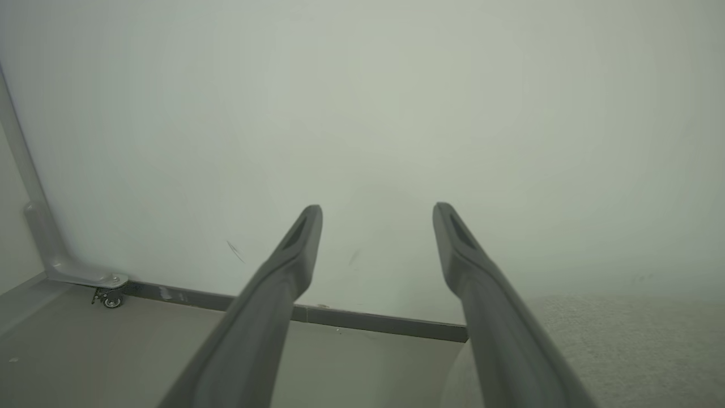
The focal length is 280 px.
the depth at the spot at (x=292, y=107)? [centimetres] Around 47.7cm
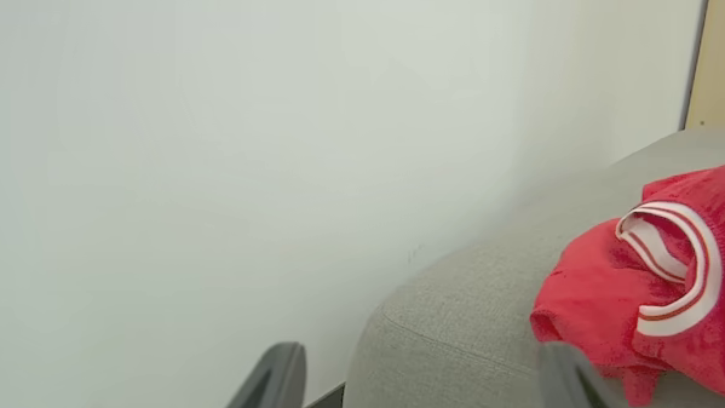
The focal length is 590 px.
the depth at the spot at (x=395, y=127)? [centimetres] Around 89.1cm
